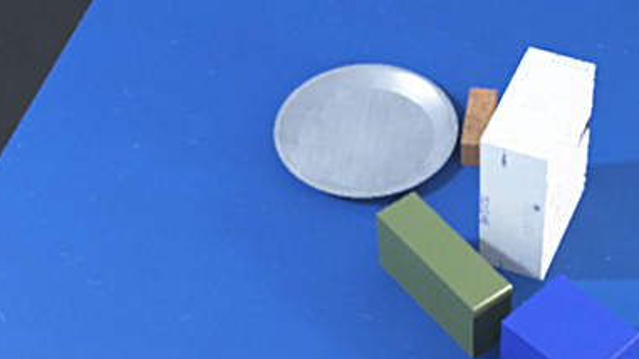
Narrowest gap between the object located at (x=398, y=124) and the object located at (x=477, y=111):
5 mm
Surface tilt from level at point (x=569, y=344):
0°
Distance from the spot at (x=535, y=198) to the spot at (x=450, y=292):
87 mm
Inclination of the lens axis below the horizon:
48°
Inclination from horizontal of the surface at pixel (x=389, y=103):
0°
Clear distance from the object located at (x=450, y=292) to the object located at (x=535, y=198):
25 mm
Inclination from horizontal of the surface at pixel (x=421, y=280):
90°
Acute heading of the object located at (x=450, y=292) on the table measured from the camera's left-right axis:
55°
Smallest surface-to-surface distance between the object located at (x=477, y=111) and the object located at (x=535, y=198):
27 mm
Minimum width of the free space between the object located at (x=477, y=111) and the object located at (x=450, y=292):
85 mm
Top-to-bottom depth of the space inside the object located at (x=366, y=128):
9 mm
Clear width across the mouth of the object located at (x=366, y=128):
135 mm
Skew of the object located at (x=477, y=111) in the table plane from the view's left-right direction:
80°
